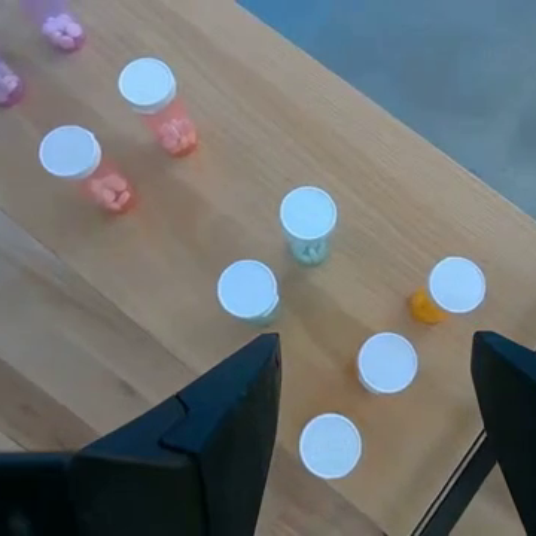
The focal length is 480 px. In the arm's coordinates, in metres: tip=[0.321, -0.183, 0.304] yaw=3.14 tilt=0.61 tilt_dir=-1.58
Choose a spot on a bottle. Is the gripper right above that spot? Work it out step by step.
Bottle: pixel (145, 82)
Where the gripper would land: (360, 372)
Offset right in the picture ≈ -0.104 m
Offset up in the picture ≈ 0.137 m
Picture right, in the arm's axes = (cos(yaw), sin(yaw)) = (cos(3.14), sin(3.14)) = (-1.000, 0.002)
Picture up, in the arm's axes = (-sin(yaw), cos(yaw)) = (-0.002, -1.000)
Move = offset right * picture right + offset up * picture up = -0.104 * (-1.000, 0.002) + 0.137 * (-0.002, -1.000) = (0.104, -0.137) m
Goal = tip + move = (0.321, -0.183) + (0.104, -0.137) = (0.425, -0.320) m
Distance to move = sqrt(0.104^2 + (-0.137)^2) = 0.172 m
Lined up (within 0.02 m)? 0.172 >= 0.02, so no
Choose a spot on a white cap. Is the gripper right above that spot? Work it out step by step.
White cap: pixel (331, 441)
Where the gripper would land: (360, 372)
Offset right in the picture ≈ -0.012 m
Offset up in the picture ≈ -0.029 m
Picture right, in the arm's axes = (cos(yaw), sin(yaw)) = (cos(3.14), sin(3.14)) = (-1.000, 0.002)
Picture up, in the arm's axes = (-sin(yaw), cos(yaw)) = (-0.002, -1.000)
Move = offset right * picture right + offset up * picture up = -0.012 * (-1.000, 0.002) + (-0.029) * (-0.002, -1.000) = (0.012, 0.029) m
Goal = tip + move = (0.321, -0.183) + (0.012, 0.029) = (0.333, -0.154) m
Distance to move = sqrt(0.012^2 + 0.029^2) = 0.031 m
Lined up (within 0.02 m)? 0.031 >= 0.02, so no
